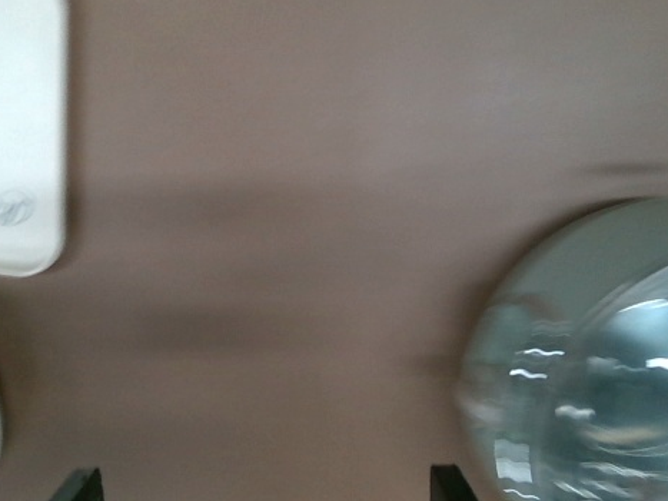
> Straight-line distance, the surface at x=409, y=79 to the surface at x=521, y=246?
A) 0.09m
B) 0.14m
B) 0.14m
> 0.2m: is the surface at x=617, y=234 farther than that from the camera?
A) No
B) Yes
B) Yes
> Say the depth of the surface at x=391, y=331.
A) 0.41m
B) 0.64m
A) 0.41m
> The surface at x=617, y=234 is how far from the surface at x=391, y=331?
A) 0.16m
B) 0.24m
A) 0.16m
> Tell me the distance from the viewpoint to the surface at x=431, y=173.
A) 0.39m
B) 1.17m
C) 0.23m
D) 0.67m
A) 0.39m
> Estimate how far the surface at x=275, y=387 lies from the surface at x=186, y=412 in the physical scene.
A) 0.07m
B) 0.17m
C) 0.11m
A) 0.07m
